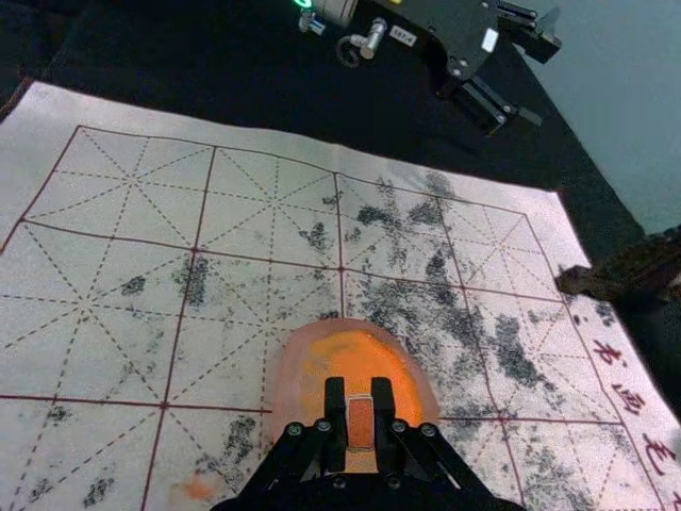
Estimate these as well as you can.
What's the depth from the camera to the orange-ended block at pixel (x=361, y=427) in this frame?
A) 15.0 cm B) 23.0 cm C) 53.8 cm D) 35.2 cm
A

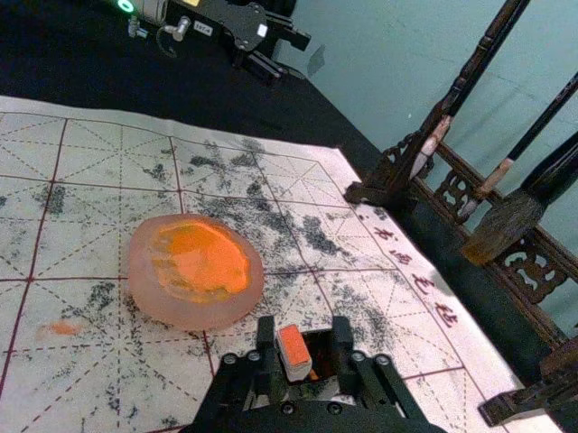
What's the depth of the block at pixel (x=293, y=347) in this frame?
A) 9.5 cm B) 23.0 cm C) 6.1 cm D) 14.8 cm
D

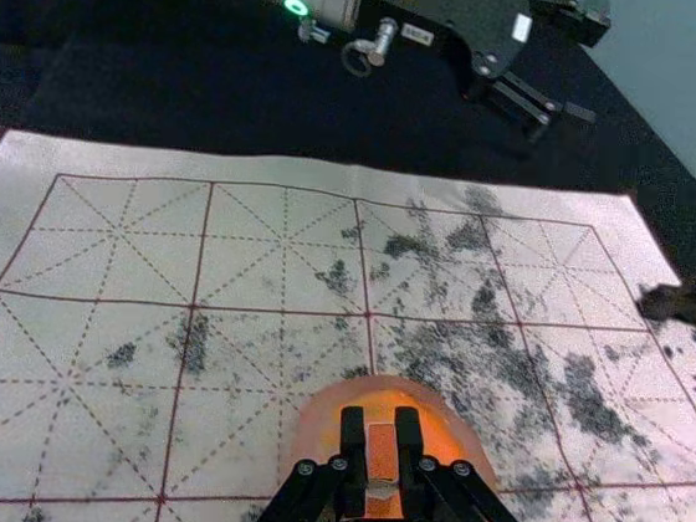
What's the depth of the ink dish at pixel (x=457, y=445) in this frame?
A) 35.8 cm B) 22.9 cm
B

